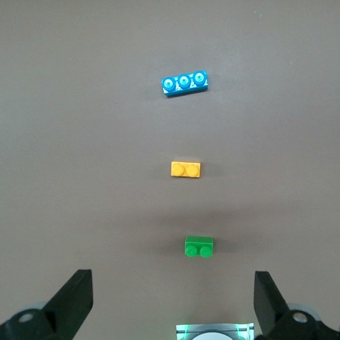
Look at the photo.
Estimate the distance from the fingertips to the yellow block near [186, 169]. Roughly is fine.
=> 44 centimeters
